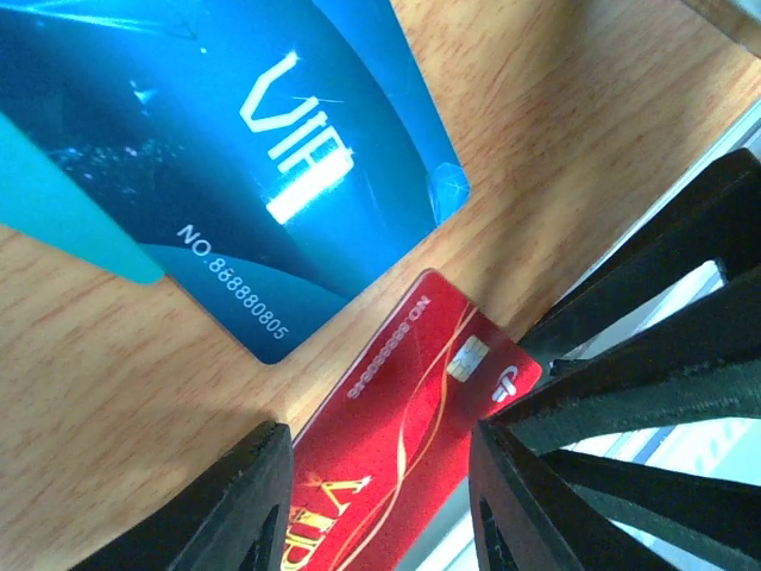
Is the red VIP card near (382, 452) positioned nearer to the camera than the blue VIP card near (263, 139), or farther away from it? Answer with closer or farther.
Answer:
farther
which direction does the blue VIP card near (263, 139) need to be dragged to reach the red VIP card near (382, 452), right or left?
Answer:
right
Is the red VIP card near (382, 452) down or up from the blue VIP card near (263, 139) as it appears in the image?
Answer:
down
